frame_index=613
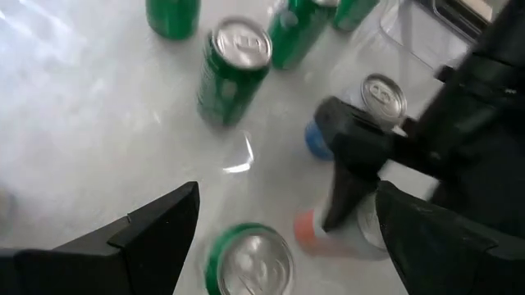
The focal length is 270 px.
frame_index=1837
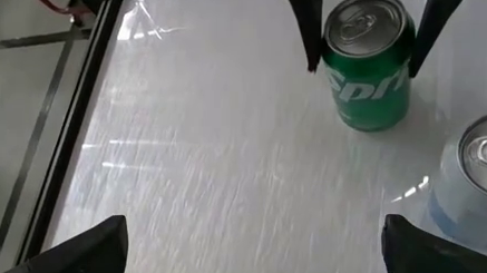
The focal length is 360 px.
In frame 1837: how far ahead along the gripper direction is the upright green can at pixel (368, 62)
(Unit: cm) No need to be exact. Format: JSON {"estimate_cm": 16}
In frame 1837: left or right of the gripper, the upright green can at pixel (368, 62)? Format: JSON {"estimate": "right"}
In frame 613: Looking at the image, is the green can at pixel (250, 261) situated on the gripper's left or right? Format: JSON {"estimate": "left"}
